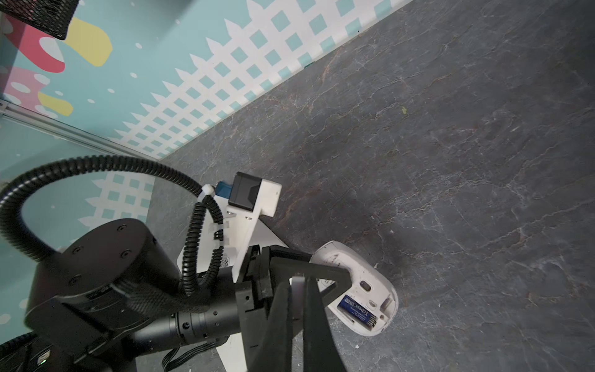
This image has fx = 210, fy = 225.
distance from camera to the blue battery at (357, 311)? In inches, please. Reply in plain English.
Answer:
The blue battery at (357, 311) is at a depth of 8.5 in.
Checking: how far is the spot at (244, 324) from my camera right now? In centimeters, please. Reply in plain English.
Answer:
The estimated depth of the spot at (244, 324) from the camera is 16.8 cm.
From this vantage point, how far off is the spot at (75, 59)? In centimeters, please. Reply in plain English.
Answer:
The depth of the spot at (75, 59) is 48.8 cm.
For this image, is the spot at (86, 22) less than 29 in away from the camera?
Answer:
yep
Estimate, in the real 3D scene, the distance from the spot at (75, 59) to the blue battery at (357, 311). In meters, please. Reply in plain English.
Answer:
The spot at (75, 59) and the blue battery at (357, 311) sit about 0.749 m from each other.
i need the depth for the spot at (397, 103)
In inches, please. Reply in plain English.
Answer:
The spot at (397, 103) has a depth from the camera of 13.1 in.
